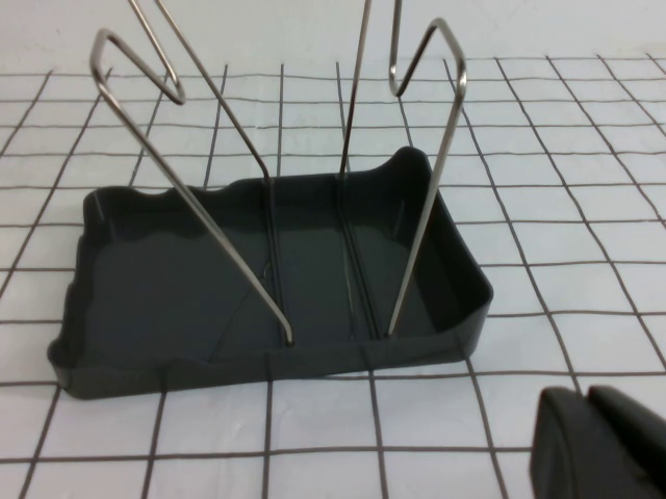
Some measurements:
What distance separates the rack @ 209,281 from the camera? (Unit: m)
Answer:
It's roughly 0.355 m from the lens.
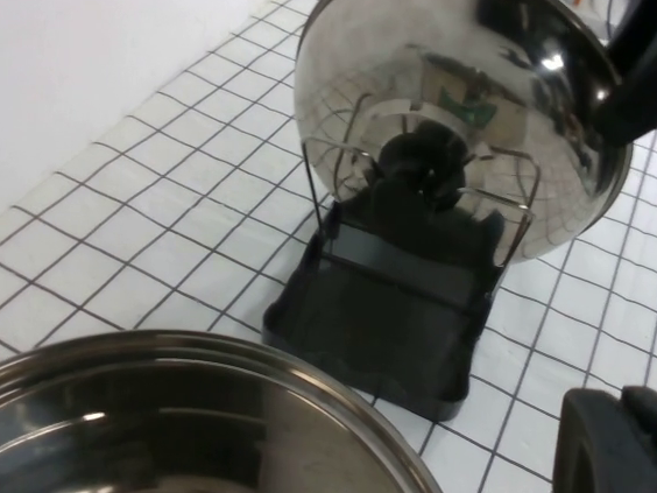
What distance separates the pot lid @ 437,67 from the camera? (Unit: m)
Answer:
It's roughly 0.372 m from the lens.
